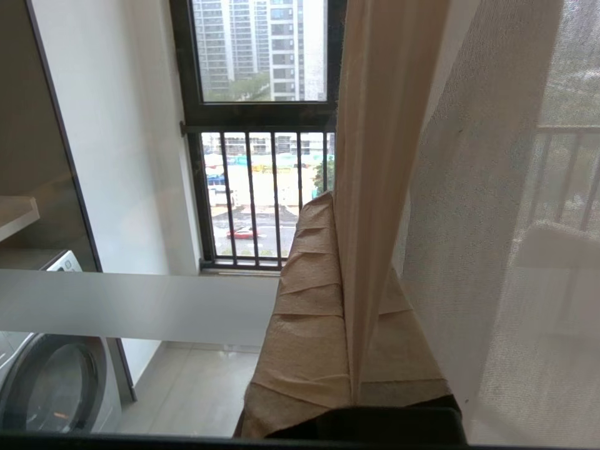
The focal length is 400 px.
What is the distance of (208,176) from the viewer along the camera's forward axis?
1900 mm

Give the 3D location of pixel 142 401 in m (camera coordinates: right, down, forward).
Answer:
(-0.655, 0.739, 1.661)

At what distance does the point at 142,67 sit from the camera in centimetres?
162.8

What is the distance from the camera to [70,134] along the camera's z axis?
4.112ft

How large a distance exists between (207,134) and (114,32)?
541 mm

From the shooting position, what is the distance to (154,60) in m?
1.631

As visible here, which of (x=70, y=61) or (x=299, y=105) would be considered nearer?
(x=70, y=61)

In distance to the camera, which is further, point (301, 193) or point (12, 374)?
point (301, 193)

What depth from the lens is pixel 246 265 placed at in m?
2.069

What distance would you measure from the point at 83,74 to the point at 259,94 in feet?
2.269

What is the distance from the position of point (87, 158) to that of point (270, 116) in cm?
76.4

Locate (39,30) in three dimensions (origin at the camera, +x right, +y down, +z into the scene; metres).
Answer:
(-0.727, -0.545, 1.123)

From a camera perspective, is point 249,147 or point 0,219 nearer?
point 0,219

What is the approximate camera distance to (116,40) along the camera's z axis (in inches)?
57.51

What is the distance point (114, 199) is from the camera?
1490 mm

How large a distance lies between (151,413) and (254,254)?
839mm

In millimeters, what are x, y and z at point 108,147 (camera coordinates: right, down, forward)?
(-682, -276, 1439)

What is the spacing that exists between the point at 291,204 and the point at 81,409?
44.77 inches

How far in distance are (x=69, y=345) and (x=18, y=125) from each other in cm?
67.6

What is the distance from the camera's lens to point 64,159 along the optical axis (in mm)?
1240

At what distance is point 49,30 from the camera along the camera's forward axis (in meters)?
1.156
